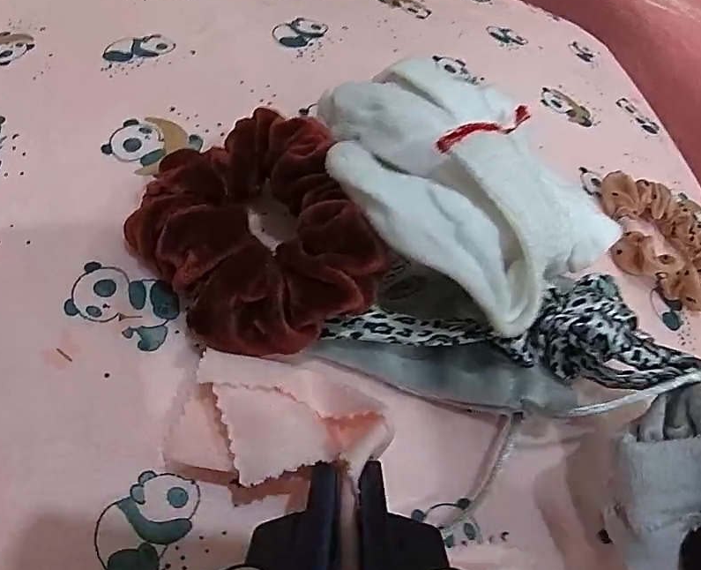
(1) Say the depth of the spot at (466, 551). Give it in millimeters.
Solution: About 128mm
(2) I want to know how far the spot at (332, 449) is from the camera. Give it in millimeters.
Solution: About 128mm
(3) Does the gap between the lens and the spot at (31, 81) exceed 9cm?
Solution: Yes
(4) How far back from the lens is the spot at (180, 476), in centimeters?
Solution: About 13cm
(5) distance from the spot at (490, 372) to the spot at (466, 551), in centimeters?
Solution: About 5cm
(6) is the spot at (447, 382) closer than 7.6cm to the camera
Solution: No
